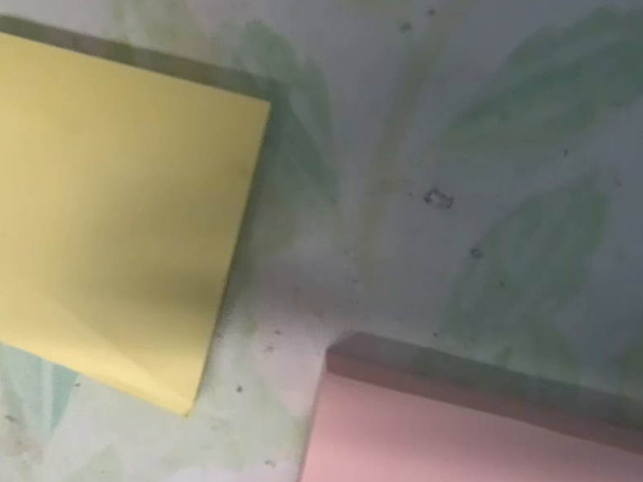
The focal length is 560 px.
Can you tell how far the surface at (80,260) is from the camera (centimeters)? around 13.6 cm
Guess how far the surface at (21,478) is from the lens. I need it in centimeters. around 15.8 cm
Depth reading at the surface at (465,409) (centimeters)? around 14.1 cm
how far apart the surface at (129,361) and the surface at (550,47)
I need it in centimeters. around 11.7 cm
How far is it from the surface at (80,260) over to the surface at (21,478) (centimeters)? around 7.5 cm
